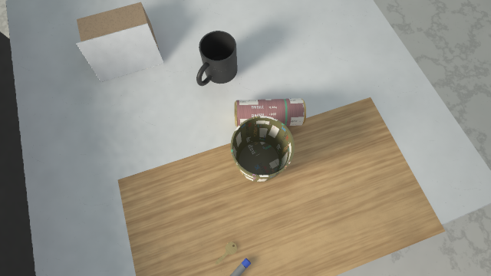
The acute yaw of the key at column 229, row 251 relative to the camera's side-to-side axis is 52°.
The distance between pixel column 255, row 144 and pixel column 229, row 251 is 0.198 meters.
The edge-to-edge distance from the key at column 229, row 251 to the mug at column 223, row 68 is 0.299 meters.
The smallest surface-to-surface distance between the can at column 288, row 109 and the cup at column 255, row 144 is 0.018 meters.
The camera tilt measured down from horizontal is 72°.
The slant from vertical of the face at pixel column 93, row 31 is 90°.
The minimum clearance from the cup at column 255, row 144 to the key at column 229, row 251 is 0.111 meters.
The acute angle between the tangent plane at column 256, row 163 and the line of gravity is 90°.
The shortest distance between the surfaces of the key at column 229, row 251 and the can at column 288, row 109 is 0.208 meters.
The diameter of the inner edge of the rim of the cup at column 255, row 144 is 0.093 meters.
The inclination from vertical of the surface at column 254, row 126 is 3°.
